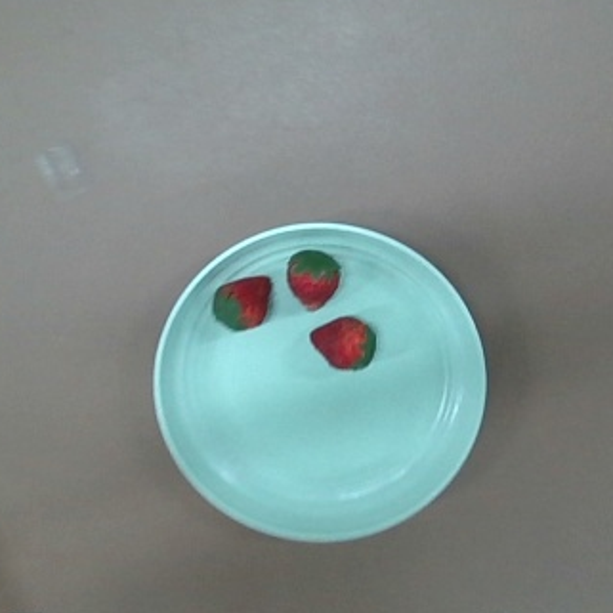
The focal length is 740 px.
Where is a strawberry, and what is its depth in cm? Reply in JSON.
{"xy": [342, 340], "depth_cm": 42.9}
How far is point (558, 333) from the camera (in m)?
0.455
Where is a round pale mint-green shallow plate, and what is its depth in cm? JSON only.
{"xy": [314, 451], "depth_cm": 47.3}
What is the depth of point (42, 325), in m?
0.459
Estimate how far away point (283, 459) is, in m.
0.474
